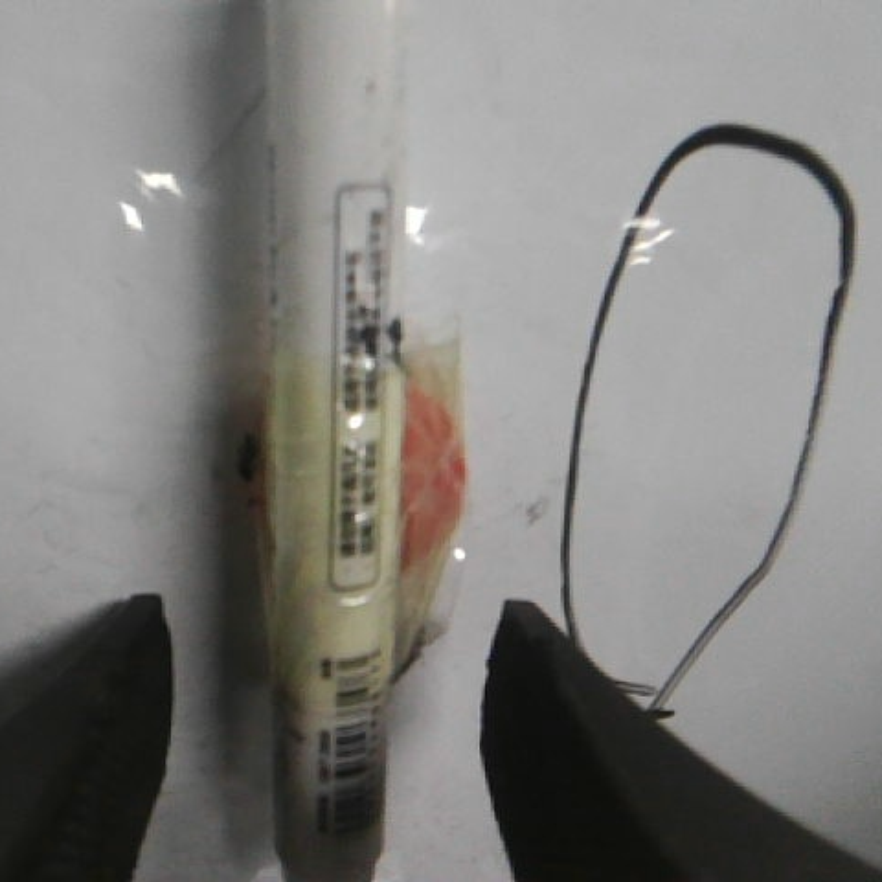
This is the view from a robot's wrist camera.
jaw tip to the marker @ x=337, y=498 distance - 0.029 m
